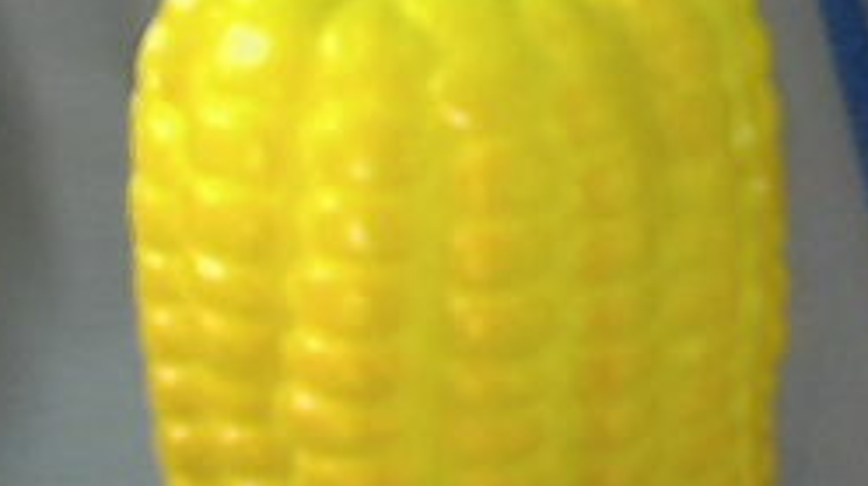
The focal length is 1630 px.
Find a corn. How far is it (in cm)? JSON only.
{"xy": [463, 274], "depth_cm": 9.4}
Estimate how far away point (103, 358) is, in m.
0.38
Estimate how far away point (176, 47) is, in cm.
10.2
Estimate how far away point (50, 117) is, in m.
0.37
